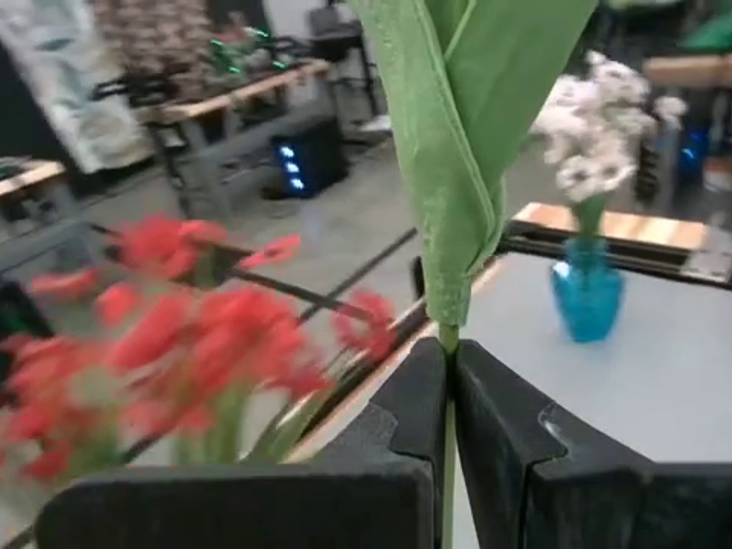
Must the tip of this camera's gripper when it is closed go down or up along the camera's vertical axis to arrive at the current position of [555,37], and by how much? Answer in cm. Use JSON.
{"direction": "up", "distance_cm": 6.0}

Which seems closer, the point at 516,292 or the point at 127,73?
the point at 516,292

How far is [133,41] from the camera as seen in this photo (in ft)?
11.605

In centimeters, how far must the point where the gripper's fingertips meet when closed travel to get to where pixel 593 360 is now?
52.4

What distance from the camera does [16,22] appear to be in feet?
14.544

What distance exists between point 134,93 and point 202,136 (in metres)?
0.559

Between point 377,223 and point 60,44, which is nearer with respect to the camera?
point 377,223

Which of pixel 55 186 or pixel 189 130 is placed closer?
pixel 55 186

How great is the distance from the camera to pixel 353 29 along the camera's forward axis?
395.2 cm

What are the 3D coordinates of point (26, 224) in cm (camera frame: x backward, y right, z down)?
(-273.1, -178.5, -26.1)

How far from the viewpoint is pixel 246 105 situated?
3561 mm

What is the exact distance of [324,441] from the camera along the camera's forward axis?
56.0cm

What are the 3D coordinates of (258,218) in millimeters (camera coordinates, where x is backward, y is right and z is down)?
(-3643, -768, -401)

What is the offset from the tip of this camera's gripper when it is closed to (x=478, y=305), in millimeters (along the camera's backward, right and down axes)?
(-599, 145, 25)

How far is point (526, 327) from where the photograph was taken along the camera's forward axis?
64.2cm

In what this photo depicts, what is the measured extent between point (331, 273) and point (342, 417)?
213.2cm

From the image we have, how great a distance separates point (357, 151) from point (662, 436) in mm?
4145

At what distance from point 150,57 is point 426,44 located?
13.376 feet

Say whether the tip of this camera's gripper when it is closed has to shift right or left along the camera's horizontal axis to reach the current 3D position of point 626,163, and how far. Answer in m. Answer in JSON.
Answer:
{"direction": "right", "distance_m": 0.196}

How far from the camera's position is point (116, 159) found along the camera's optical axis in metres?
5.125

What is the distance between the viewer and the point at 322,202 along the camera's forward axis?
3.629 m

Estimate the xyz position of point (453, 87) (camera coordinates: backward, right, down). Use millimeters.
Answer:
(-86, 16, -33)

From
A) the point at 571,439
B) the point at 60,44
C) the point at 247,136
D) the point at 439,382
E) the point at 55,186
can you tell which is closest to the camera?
the point at 571,439

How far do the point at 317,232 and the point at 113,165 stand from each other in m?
3.037

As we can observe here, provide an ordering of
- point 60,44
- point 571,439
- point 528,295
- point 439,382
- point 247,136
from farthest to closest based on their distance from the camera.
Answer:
point 60,44 > point 247,136 > point 528,295 > point 439,382 > point 571,439

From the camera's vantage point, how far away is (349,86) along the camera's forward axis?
502.7 cm

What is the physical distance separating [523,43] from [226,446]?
21.1cm
